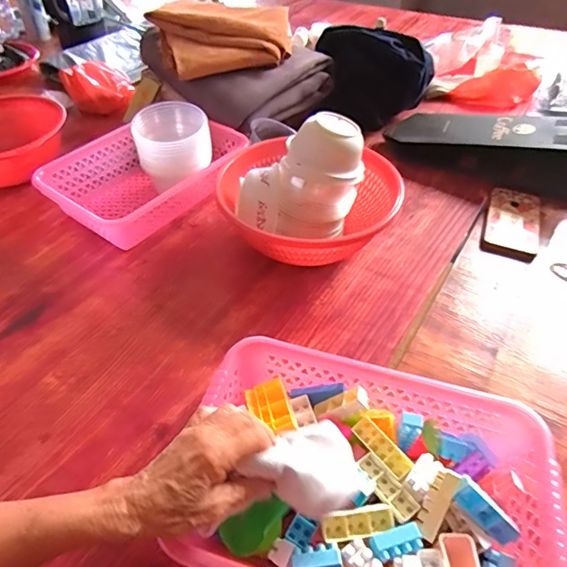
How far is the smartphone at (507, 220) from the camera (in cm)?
73.1
